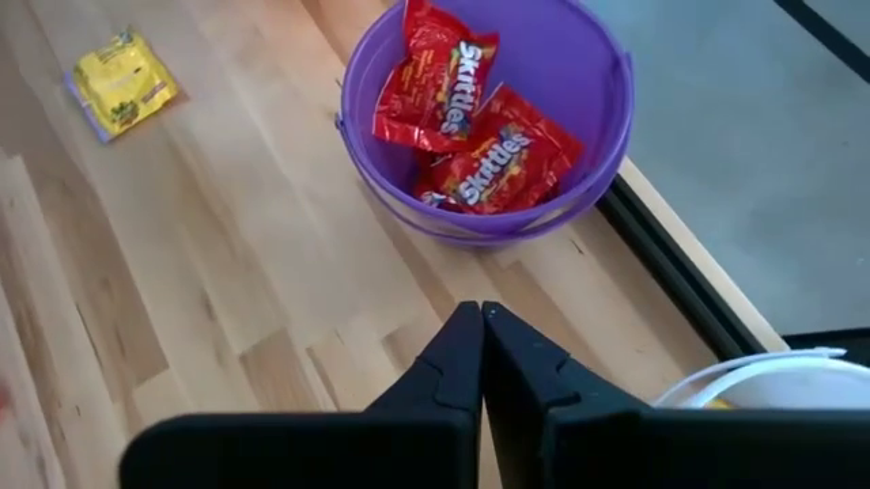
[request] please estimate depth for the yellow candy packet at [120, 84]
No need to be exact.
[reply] 365 millimetres
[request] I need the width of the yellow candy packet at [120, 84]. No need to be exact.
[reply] 73 millimetres
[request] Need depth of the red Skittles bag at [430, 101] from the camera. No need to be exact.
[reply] 264 millimetres
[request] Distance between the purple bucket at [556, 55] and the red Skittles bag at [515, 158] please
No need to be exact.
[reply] 64 millimetres
